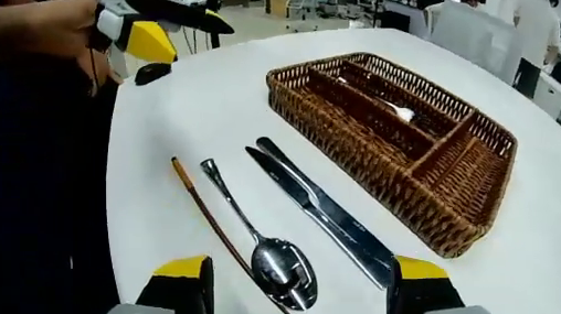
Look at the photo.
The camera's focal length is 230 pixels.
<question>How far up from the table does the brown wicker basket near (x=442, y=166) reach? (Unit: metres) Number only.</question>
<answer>0.053</answer>
